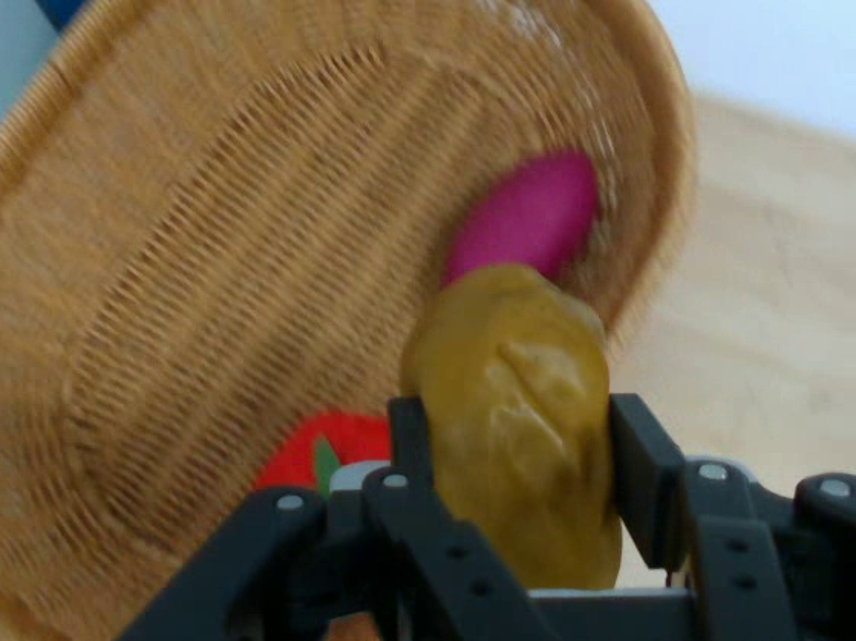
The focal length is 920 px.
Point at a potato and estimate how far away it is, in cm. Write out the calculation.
Pixel: (521, 419)
Edges: (430, 436), (607, 422)
Span in the image = sqrt((607 - 430)^2 + (436 - 422)^2) = 178 px
Actual span: about 3.6 cm
Depth = focal length * actual span / span in the image = 920 * 3.6 / 178 = 18.6 cm
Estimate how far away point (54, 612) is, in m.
0.373
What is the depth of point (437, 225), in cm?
43.8
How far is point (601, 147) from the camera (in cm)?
41.4
